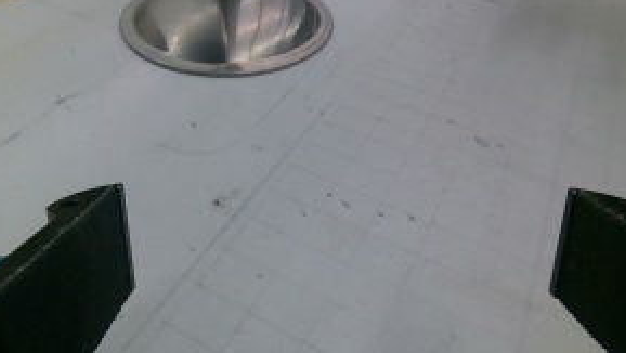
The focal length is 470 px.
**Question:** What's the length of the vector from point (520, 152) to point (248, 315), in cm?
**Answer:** The distance is about 17.7 centimetres.

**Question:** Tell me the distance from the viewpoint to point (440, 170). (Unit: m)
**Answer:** Close to 0.246 metres.

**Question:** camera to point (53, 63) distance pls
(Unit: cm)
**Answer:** Estimated at 28.3 centimetres.

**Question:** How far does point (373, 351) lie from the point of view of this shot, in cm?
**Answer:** I'd say 16.9 centimetres.

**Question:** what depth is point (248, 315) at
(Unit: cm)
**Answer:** About 17.5 centimetres from the camera.

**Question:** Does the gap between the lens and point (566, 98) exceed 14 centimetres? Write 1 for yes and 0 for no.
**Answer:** 1

